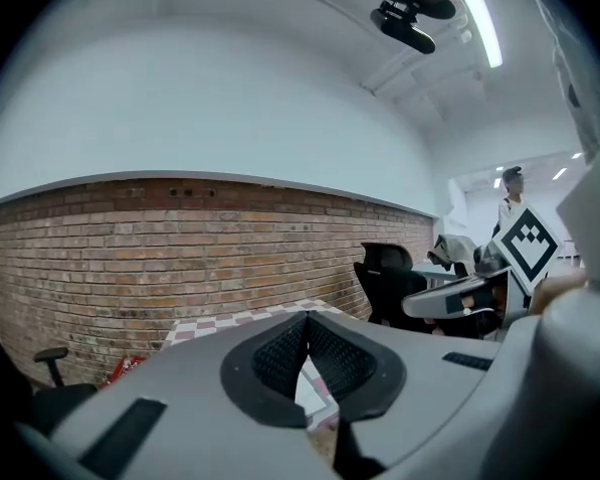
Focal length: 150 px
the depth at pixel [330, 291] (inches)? Roughly 39.3in.
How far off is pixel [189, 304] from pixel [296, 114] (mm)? Roughly 1220mm.
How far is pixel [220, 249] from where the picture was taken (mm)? Roughly 705mm.
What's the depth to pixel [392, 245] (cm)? Roughly 69.1cm.
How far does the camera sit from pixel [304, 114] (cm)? Roughly 80.5cm.
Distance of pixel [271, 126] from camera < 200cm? Yes.
